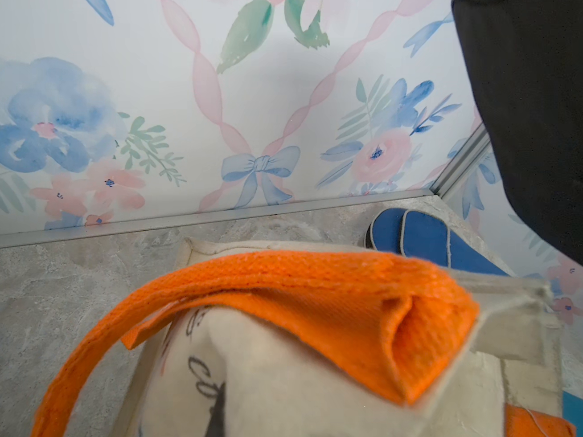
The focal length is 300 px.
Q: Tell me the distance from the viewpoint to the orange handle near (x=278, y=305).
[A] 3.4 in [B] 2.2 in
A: A
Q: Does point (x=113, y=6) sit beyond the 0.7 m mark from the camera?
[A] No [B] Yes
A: A
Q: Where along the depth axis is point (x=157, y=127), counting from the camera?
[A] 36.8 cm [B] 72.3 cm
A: A
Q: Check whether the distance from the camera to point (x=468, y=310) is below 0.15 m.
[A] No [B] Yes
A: B
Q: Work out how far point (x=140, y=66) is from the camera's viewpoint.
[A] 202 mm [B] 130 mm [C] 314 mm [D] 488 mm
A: C
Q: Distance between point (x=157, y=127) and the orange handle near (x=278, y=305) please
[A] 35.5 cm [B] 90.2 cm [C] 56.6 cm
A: A
